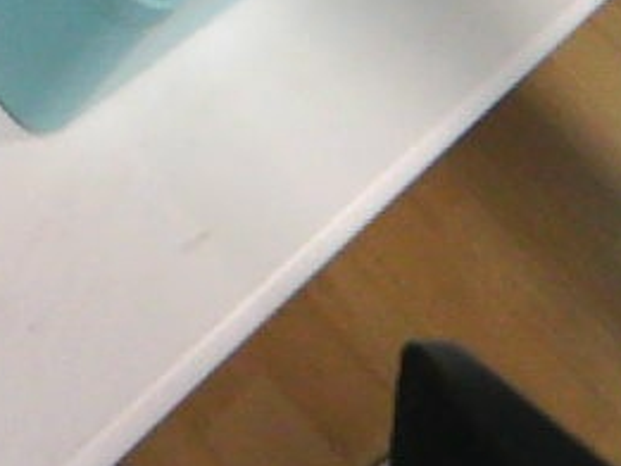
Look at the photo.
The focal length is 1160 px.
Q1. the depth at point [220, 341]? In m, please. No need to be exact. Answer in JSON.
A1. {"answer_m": 0.4}

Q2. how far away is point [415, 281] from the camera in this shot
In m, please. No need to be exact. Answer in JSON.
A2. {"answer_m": 1.5}

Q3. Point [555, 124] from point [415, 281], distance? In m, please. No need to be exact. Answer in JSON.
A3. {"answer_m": 0.4}

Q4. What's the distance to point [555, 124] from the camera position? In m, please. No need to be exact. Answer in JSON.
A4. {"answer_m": 1.8}

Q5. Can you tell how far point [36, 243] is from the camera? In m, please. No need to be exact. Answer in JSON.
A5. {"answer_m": 0.4}

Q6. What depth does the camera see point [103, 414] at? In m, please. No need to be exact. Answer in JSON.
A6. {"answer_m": 0.4}

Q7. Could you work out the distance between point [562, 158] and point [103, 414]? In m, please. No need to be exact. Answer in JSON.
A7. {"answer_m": 1.4}

